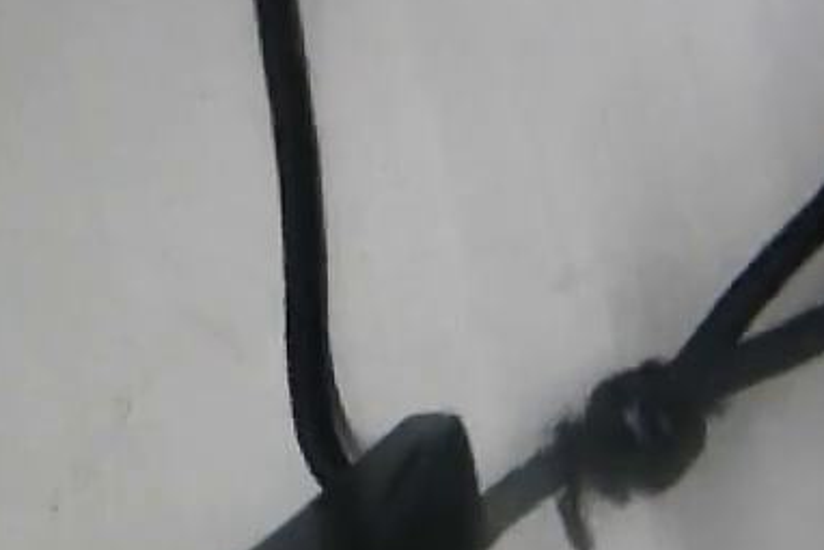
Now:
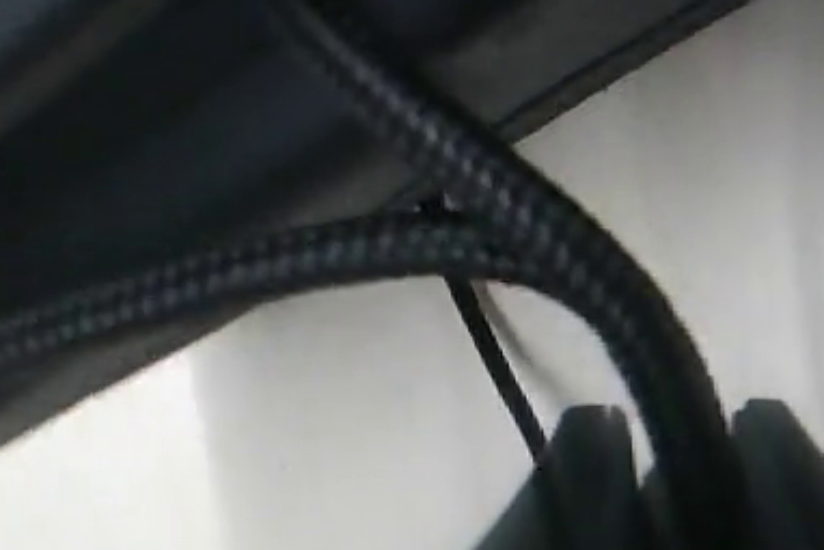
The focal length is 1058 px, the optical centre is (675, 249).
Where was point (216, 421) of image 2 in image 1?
out of view
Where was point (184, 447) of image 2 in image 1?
out of view
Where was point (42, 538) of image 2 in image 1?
out of view
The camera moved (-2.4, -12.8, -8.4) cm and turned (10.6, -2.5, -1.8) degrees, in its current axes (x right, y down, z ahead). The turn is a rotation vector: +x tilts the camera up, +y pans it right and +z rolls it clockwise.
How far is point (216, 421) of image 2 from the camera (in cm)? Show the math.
Same point in image 1: out of view, so can't triangulate
Estimated depth ~ 33.9 cm
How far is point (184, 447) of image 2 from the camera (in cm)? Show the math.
Same point in image 1: out of view, so can't triangulate
Estimated depth ~ 34.3 cm
